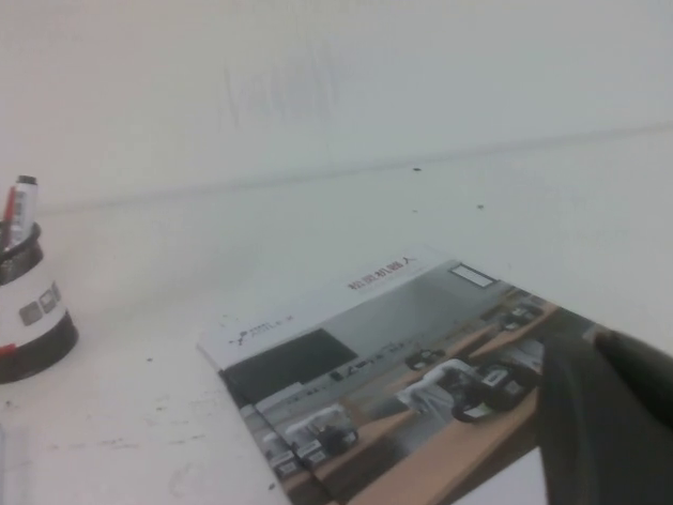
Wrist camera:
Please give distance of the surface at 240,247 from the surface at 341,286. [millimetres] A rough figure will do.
156 millimeters
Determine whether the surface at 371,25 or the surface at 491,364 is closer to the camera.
The surface at 491,364
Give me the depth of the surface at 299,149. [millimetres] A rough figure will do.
811 millimeters
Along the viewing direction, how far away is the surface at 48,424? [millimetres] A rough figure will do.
452 millimeters
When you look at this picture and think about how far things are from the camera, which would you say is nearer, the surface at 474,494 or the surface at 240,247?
The surface at 474,494
